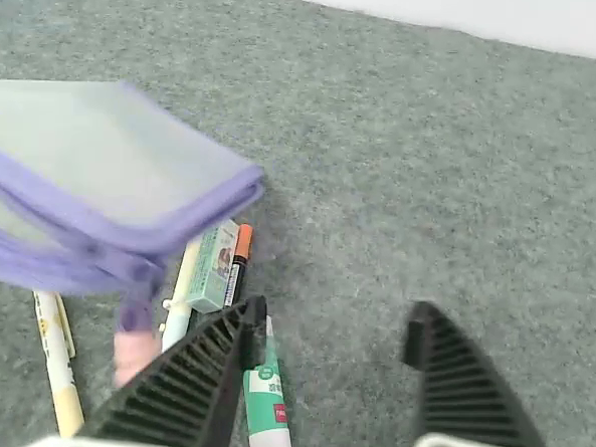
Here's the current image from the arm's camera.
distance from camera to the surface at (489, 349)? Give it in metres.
Approximately 0.270 m.

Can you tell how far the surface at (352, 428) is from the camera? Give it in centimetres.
Its depth is about 23.7 cm.

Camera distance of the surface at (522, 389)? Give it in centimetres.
Approximately 25.7 cm.

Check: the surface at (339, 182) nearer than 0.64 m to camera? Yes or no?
Yes

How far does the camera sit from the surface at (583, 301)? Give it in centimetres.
About 29.5 cm.

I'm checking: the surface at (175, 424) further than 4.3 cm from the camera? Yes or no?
Yes

